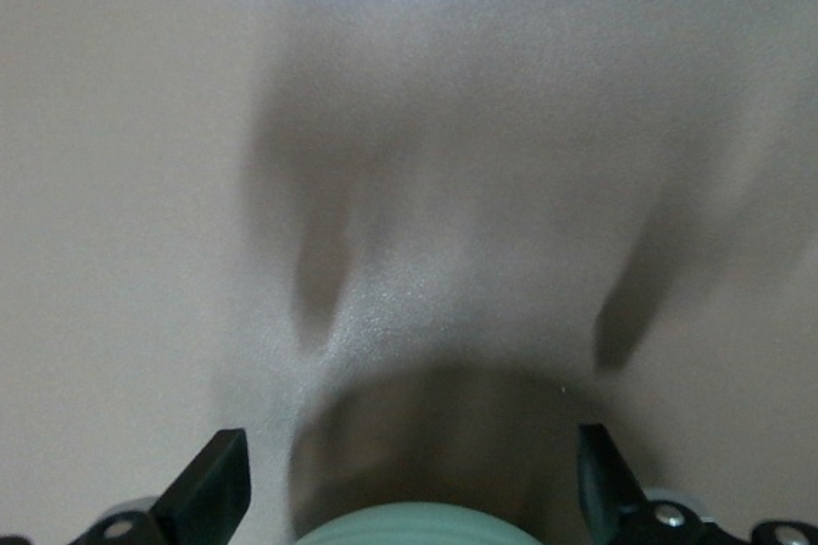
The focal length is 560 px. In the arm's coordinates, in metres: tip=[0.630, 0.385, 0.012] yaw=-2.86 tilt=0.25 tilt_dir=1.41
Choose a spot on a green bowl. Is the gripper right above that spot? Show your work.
Green bowl: at (411, 537)
Going straight down, the gripper lands at: (423, 399)
Error right in the picture ≈ -0.001 m
Error up in the picture ≈ -0.031 m
Picture right, in the arm's axes = (cos(yaw), sin(yaw)) = (cos(-2.86), sin(-2.86)) = (-0.961, -0.278)
Picture up, in the arm's axes = (-sin(yaw), cos(yaw)) = (0.278, -0.961)
Move = error right × picture right + error up × picture up = -0.001 × (-0.961, -0.278) + (-0.031) × (0.278, -0.961) = (-0.008, 0.030) m
Goal = tip + move = (0.630, 0.385) + (-0.008, 0.030) = (0.622, 0.415) m
Distance to move = √((-0.008)² + 0.030²) = 0.031 m
Lined up (within 0.02 m)? 0.031 ≥ 0.02, so no
